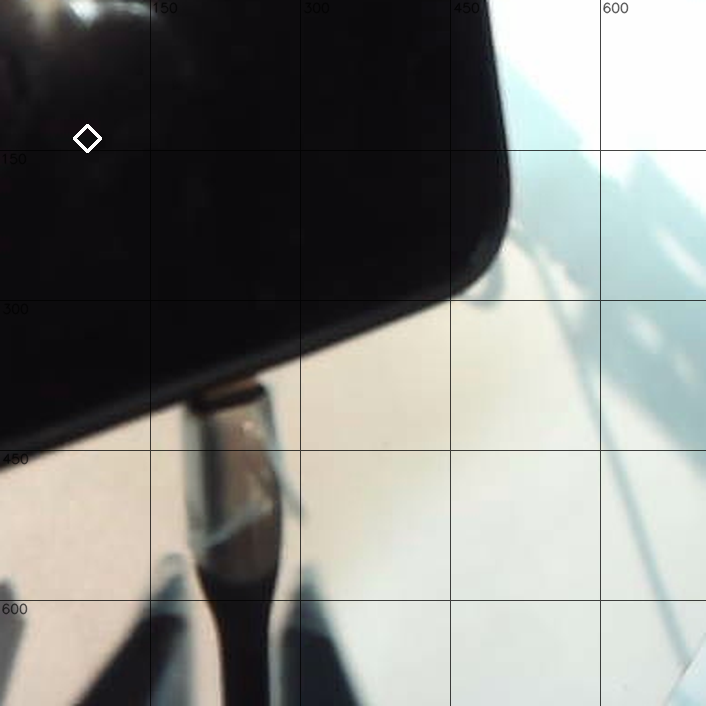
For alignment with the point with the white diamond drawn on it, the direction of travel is left.
